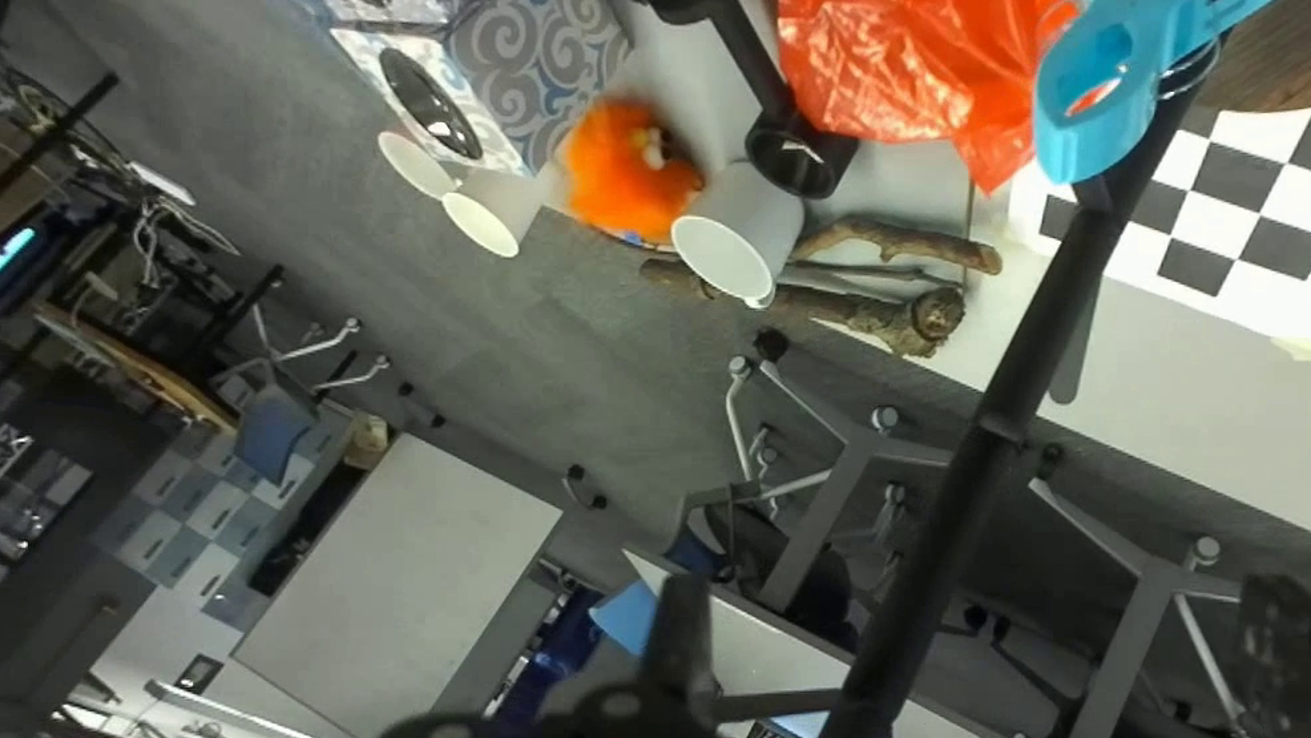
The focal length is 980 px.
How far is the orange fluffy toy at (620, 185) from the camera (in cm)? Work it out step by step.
Physical size ≈ 9.6 cm
Opposite edges: (595, 227), (659, 124)
Size in the image = sqrt((659 - 595)^2 + (227 - 124)^2) = 121 px
Depth = focal length * physical size / size in the image = 980 * 9.6 / 121 = 77.8 cm
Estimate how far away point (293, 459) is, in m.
5.73
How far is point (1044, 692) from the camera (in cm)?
290.3
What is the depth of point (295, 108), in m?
3.29
